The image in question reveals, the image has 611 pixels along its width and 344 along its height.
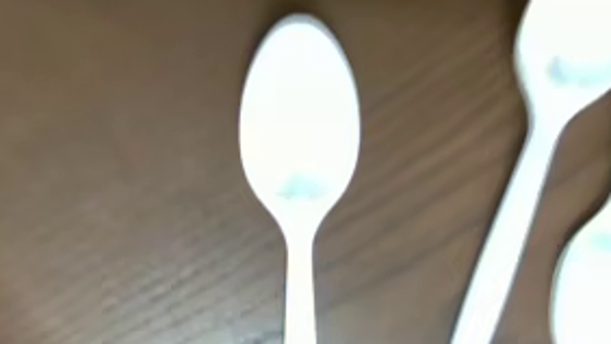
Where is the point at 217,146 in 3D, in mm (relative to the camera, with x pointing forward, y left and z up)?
(230, 29, 9)

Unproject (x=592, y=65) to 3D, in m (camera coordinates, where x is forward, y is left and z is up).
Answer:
(0.237, -0.092, 0.034)

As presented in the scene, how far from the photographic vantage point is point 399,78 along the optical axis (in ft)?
0.765

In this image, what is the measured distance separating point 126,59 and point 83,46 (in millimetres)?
15

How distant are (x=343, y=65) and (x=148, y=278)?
0.312ft

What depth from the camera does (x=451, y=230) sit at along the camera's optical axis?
24.0cm

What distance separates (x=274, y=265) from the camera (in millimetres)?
236

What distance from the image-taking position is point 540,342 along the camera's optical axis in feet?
0.811

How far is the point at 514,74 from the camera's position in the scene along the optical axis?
236 millimetres

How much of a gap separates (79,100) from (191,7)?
48mm

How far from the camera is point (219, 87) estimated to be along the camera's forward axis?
0.749ft

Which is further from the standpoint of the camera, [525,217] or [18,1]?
[525,217]

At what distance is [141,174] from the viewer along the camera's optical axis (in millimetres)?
229

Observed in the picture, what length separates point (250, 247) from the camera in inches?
9.25

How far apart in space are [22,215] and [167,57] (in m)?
0.072

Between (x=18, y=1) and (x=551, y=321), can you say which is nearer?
(x=18, y=1)

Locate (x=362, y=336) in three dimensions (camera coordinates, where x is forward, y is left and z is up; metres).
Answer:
(0.242, -0.019, -0.056)

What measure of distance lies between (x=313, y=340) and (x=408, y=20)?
11.1 cm

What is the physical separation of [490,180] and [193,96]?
4.00 inches

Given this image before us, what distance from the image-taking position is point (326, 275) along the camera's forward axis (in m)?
0.238
